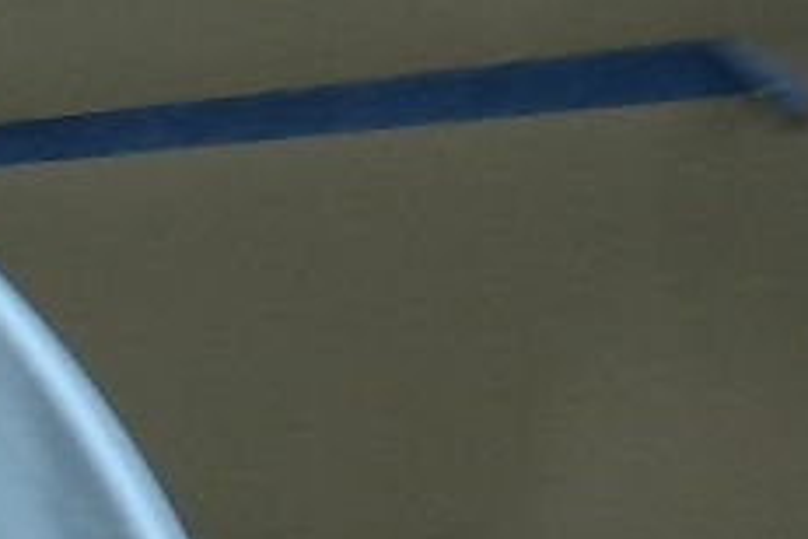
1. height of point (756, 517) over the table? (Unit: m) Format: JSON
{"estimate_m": 0.000}
